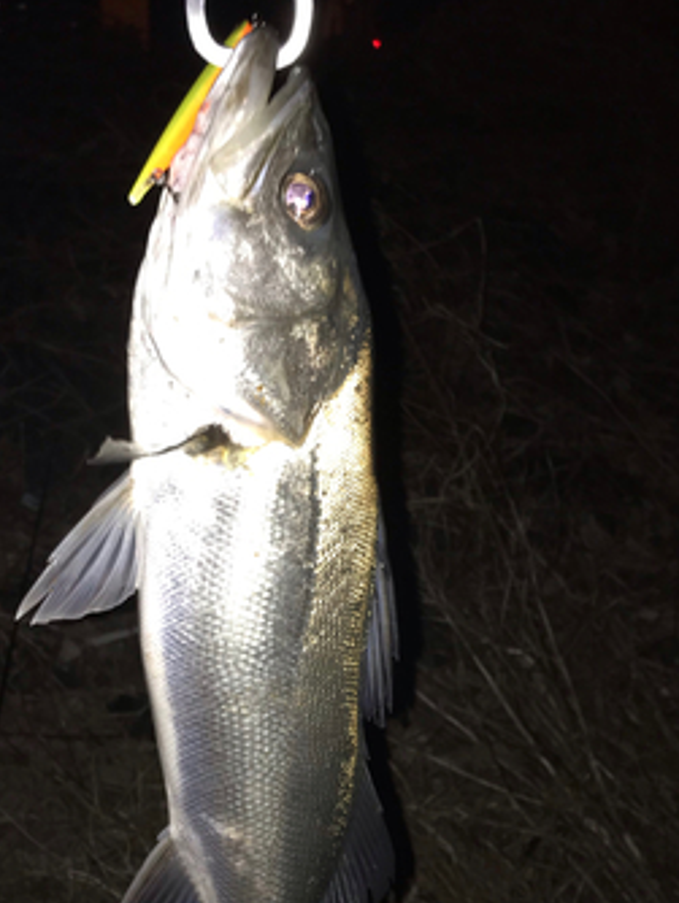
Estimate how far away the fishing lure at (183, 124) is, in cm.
45.6
